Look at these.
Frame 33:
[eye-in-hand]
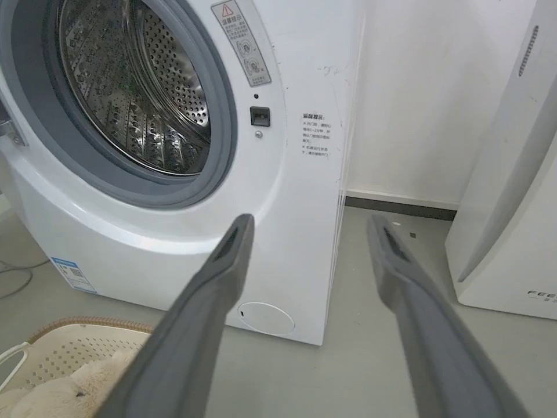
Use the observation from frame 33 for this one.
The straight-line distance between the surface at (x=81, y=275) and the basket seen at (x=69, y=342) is 7.0 inches.
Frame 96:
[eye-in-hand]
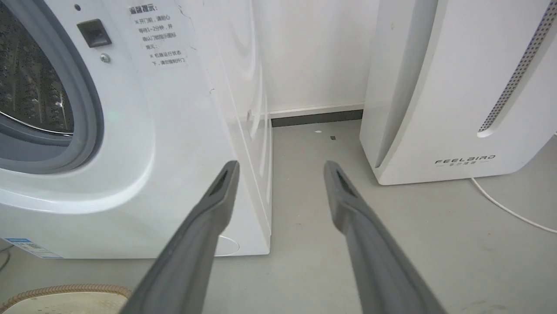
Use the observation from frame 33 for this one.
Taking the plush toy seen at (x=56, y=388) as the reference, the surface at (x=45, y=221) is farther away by 7.0 inches.
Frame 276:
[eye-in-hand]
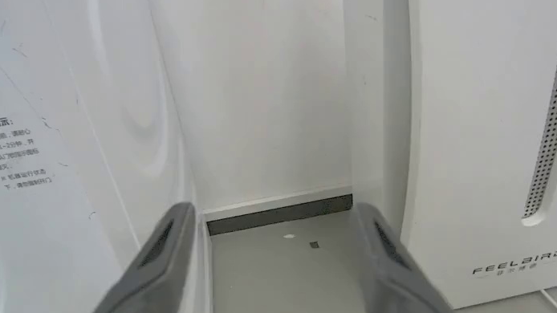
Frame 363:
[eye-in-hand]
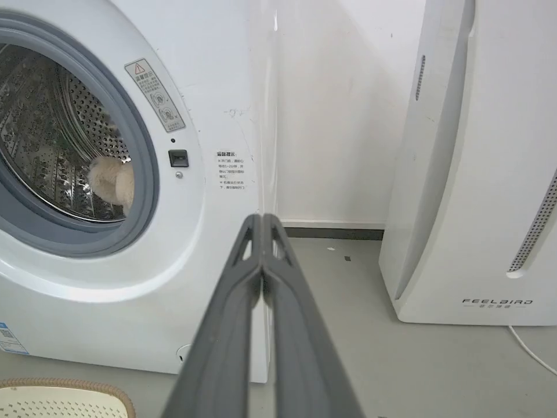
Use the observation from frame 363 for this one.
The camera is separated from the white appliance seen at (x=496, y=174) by 18.7 inches.
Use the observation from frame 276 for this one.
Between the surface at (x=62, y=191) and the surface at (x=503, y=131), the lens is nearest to the surface at (x=62, y=191).
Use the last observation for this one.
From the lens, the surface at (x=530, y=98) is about 16.4 inches away.
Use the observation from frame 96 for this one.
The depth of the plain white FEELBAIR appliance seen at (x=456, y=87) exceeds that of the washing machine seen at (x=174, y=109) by 5.7 inches.
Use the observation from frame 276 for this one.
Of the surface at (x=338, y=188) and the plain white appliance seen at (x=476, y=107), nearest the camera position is the plain white appliance seen at (x=476, y=107).
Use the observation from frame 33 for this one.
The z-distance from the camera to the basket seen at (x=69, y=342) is 20.6 inches.
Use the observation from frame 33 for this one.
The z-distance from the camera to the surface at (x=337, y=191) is 13.2 inches.
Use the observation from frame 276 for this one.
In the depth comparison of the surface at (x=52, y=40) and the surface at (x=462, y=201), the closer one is the surface at (x=52, y=40).
